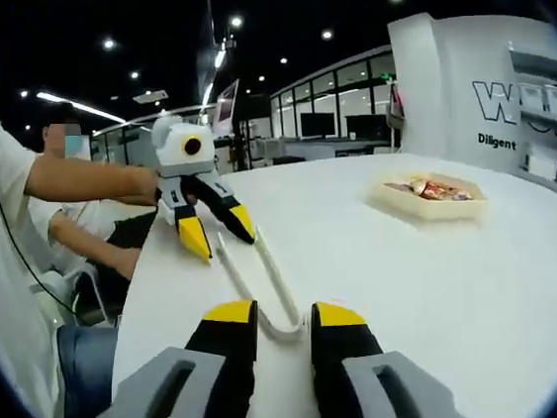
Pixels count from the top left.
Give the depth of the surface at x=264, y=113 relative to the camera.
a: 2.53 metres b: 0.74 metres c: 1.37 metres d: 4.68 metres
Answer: a
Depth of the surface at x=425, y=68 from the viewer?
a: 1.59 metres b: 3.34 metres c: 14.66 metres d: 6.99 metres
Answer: a
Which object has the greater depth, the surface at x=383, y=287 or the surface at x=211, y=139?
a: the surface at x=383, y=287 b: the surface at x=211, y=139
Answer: b
